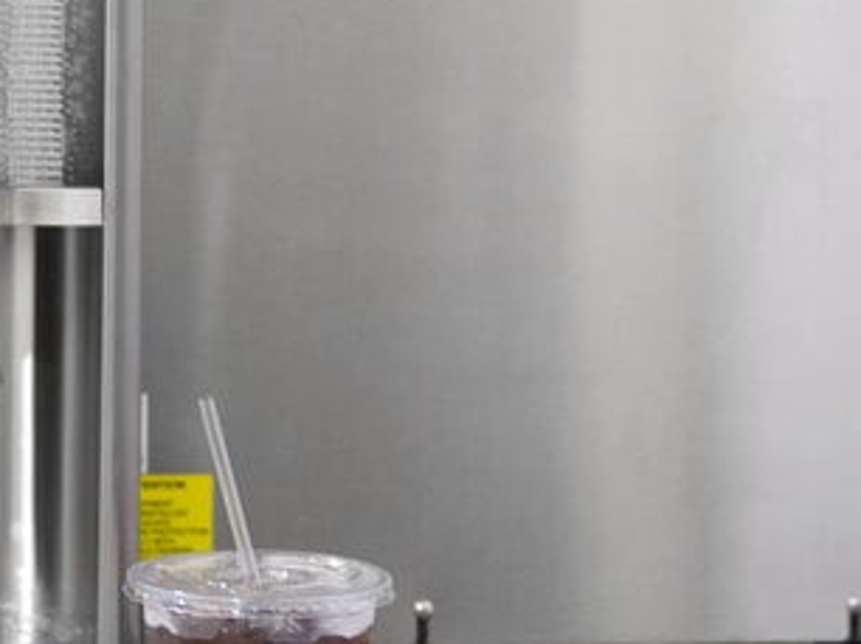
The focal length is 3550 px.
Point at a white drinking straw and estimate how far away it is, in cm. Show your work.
Location: (229, 490)
Edges: (206, 395), (254, 583)
Size in the image = √((254 − 206)² + (583 − 395)²) = 194 px
Real size ≈ 7.8 cm
Depth = focal length × real size / size in the image = 3550 × 7.8 / 194 = 142.7 cm
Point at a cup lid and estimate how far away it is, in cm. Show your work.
Location: (260, 600)
Edges: (125, 583), (389, 586)
Size in the image = √((389 − 125)² + (586 − 583)²) = 264 px
Real size ≈ 10.2 cm
Depth = focal length × real size / size in the image = 3550 × 10.2 / 264 = 137.2 cm
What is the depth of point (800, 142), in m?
1.61
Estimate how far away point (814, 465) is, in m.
1.62
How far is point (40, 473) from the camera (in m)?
1.49
